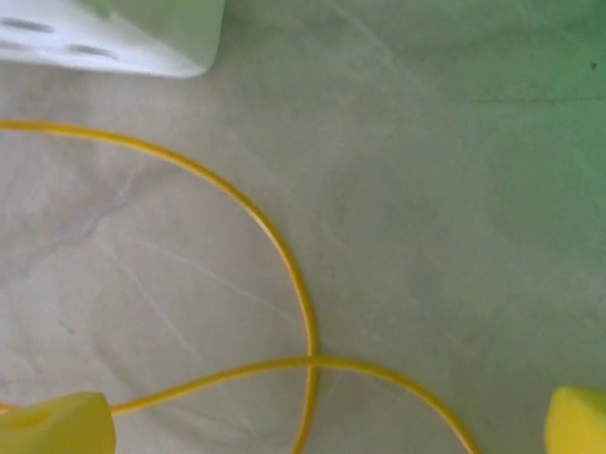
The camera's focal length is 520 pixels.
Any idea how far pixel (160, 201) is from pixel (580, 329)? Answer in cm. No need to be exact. around 9 centimetres
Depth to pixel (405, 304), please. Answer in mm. around 105 millimetres
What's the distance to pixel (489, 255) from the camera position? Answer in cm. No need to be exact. around 10 centimetres
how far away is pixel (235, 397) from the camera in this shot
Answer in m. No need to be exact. around 0.11 metres
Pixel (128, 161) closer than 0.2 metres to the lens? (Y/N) Y
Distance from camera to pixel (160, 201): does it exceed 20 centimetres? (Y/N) N
